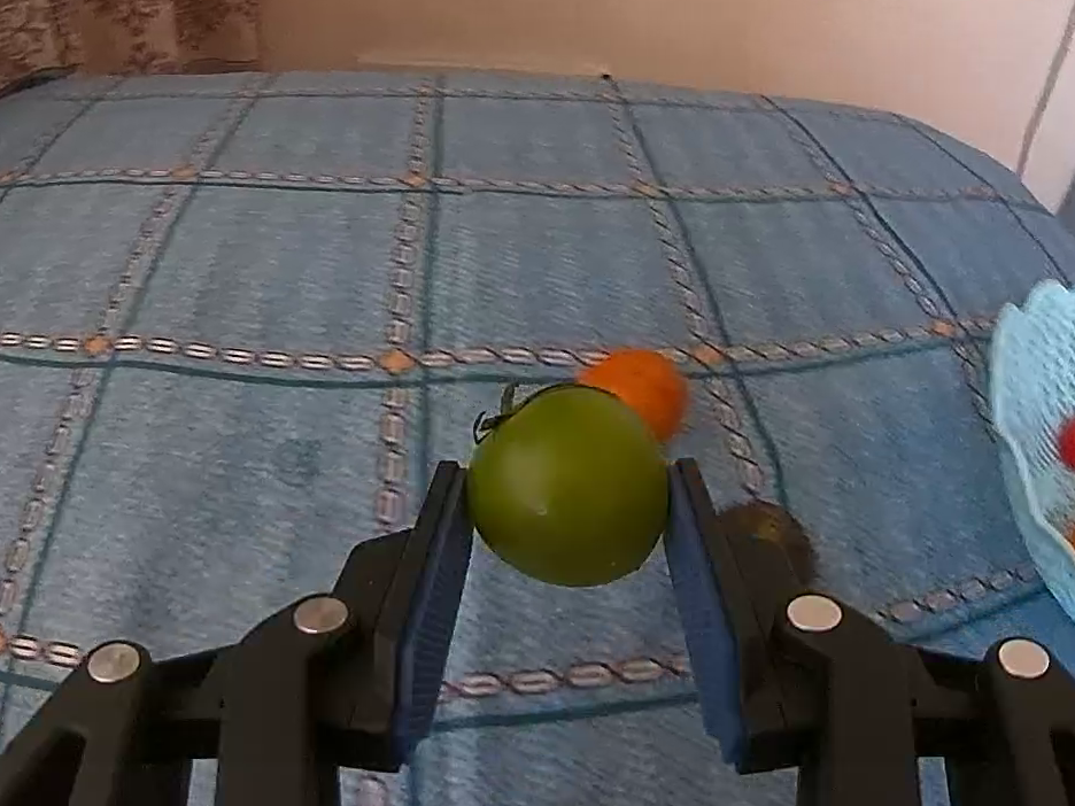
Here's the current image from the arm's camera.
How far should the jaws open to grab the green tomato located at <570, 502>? Approximately 34 mm
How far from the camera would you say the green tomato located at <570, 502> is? Approximately 108 mm
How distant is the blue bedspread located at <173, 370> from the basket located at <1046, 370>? Approximately 371 mm
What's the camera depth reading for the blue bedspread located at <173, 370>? Approximately 242 mm
